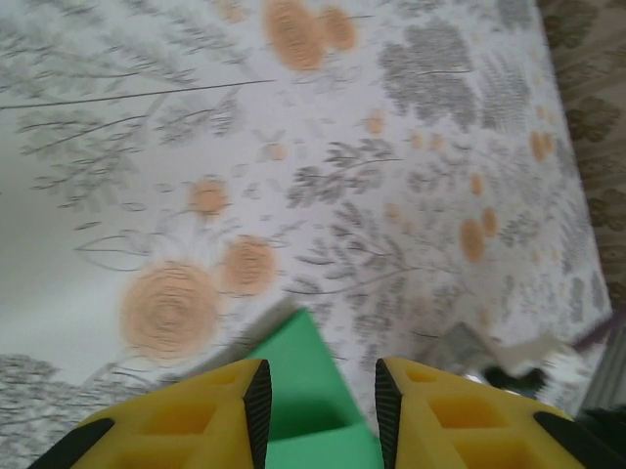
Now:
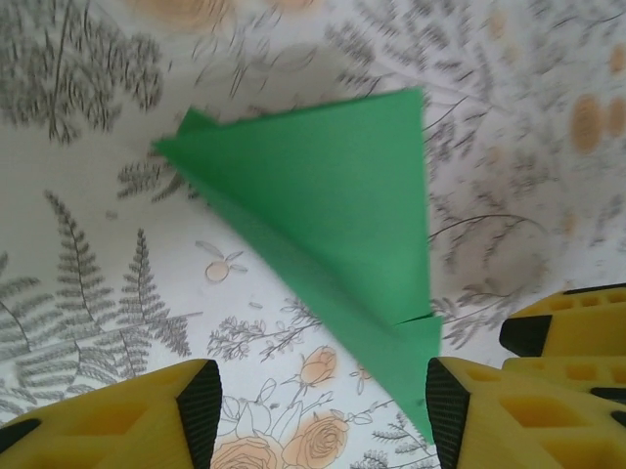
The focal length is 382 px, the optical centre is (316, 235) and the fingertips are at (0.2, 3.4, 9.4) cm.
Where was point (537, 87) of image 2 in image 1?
[431, 237]
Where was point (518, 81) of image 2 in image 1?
[418, 241]
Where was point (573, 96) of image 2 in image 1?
[457, 227]
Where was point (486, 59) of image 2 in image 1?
[393, 241]
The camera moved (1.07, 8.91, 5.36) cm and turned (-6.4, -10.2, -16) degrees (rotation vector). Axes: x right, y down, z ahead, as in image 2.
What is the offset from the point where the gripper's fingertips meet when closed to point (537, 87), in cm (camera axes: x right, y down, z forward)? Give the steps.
Same point in image 1: (431, 237)
Lens distortion: small
Without the rotation = (431, 237) rotated by (6.4, 10.2, 16) degrees = (510, 237)
Disparity in y = 237 - 87 = 150 px
Pixels from centre = 237 - 235 = 2 px
Depth = (focal length × move down - pixels from centre × move ahead) / disparity = (382 × 8.91 - 2 × 5.36) / 150 = (3403.62 - 10.72) / 150 = 3392.9 / 150 = 22.6 cm
Right of the camera ≈ 13.2 cm
Down from the camera ≈ -8.9 cm
Offset = (right, down, depth) - fingertips = (13.2, -8.9, 22.6) - (0.2, 3.4, 9.4) = (13.0, -12.3, 13.2) cm
Between the fingers? no
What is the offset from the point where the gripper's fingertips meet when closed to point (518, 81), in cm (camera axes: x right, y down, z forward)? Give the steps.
Same point in image 1: (418, 241)
Lens distortion: small
Without the rotation = (418, 241) rotated by (6.4, 10.2, 16) degrees = (495, 237)
Disparity in y = 237 - 81 = 156 px
Pixels from centre = 237 - 235 = 2 px
Depth = (focal length × move down - pixels from centre × move ahead) / disparity = (382 × 8.91 - 2 × 5.36) / 156 = (3403.62 - 10.72) / 156 = 3392.9 / 156 = 21.7 cm
Right of the camera = (x - centre x) × depth / focal length = (518 - 316) × 21.7 / 382 = 11.5 cm
Down from the camera = (y - centre y) × depth / focal length = (81 - 235) × 21.7 / 382 = -8.7 cm
Offset = (right, down, depth) - fingertips = (11.5, -8.7, 21.7) - (0.2, 3.4, 9.4) = (11.3, -12.1, 12.3) cm
Between the fingers? no
